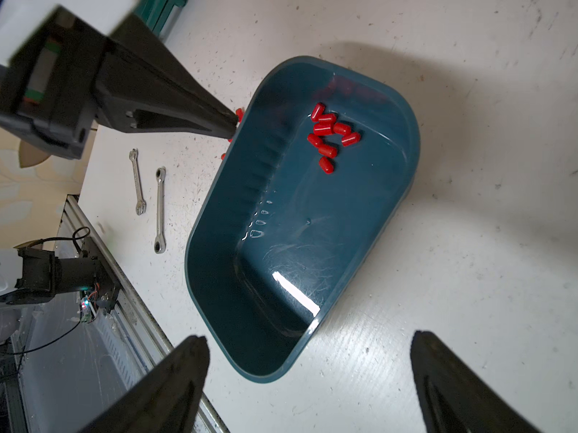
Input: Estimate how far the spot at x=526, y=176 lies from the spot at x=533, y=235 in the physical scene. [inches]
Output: 1.5 in
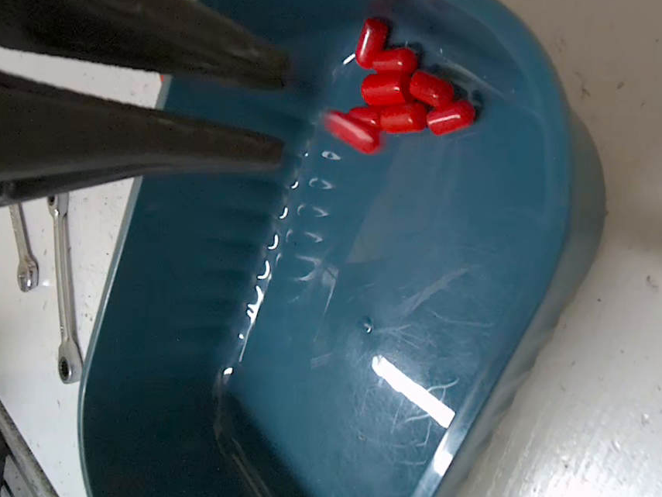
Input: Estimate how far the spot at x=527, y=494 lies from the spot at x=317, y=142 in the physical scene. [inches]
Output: 6.2 in
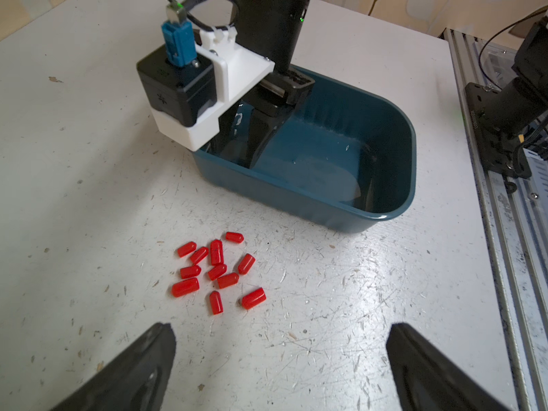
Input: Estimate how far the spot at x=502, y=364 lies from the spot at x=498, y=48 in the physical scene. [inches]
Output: 26.0 in
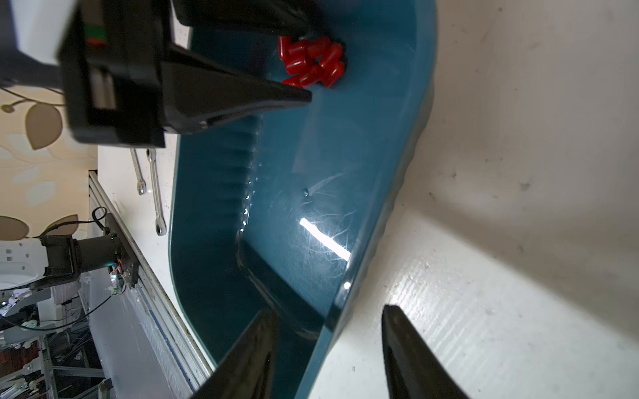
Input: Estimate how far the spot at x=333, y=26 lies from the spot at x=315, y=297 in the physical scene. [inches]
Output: 7.4 in
